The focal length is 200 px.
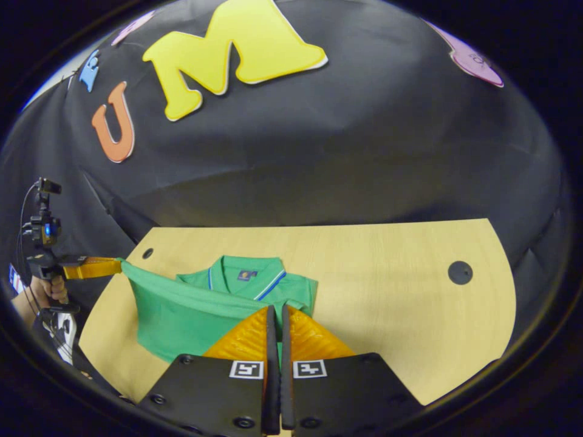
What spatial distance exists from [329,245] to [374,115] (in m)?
0.286

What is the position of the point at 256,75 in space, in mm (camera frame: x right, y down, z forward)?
(-48, -256, 225)

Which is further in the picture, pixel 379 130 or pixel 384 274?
pixel 384 274

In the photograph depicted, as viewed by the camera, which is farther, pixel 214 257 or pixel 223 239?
pixel 223 239

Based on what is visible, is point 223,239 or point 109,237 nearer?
point 223,239

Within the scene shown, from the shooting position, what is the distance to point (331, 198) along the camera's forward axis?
0.374 meters

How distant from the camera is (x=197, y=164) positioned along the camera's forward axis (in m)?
0.381

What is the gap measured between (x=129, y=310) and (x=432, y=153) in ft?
2.559

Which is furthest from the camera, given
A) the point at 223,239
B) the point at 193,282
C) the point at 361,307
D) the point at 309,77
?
the point at 223,239

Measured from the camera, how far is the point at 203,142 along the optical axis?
0.337 m

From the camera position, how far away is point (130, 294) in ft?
1.256

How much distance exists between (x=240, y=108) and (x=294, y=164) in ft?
0.489

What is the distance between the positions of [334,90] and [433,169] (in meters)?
0.215

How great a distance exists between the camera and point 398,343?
19.1cm

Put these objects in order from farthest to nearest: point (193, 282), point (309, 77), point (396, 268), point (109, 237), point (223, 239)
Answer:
point (109, 237) → point (223, 239) → point (193, 282) → point (396, 268) → point (309, 77)

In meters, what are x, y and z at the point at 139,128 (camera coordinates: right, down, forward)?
(-0.381, -0.270, 0.337)

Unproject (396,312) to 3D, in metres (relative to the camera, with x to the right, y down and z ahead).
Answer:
(0.164, 0.159, 0.236)

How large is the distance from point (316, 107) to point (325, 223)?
275mm

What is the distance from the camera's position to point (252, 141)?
0.313 m

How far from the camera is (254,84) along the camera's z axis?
0.237 metres

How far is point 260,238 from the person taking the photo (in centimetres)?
46.4

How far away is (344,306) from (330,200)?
0.222 m

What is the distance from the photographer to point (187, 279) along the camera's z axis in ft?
1.290
